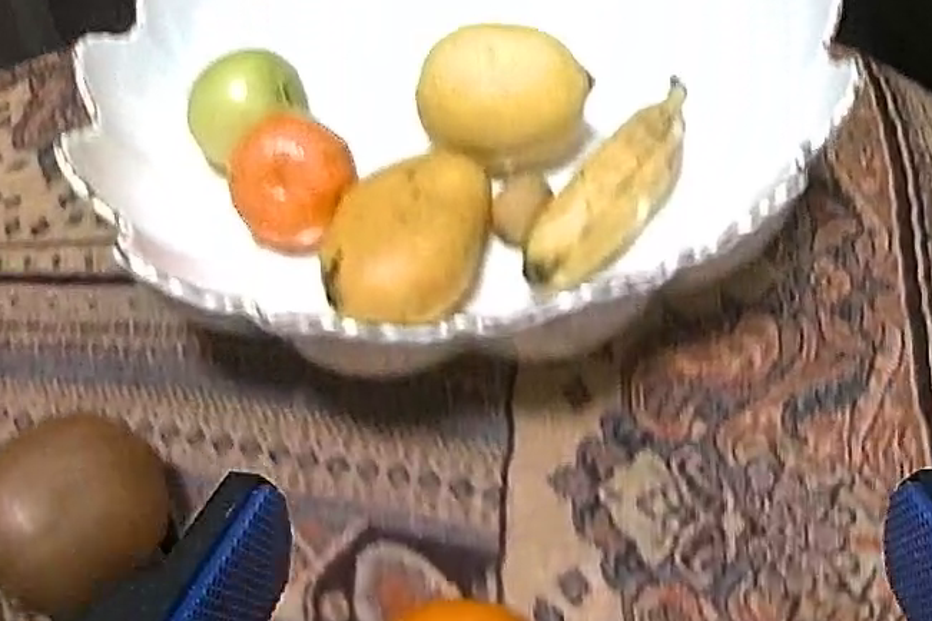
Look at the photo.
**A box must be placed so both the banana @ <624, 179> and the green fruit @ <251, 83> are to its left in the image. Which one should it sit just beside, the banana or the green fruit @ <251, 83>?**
the banana

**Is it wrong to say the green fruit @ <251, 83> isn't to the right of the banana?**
no

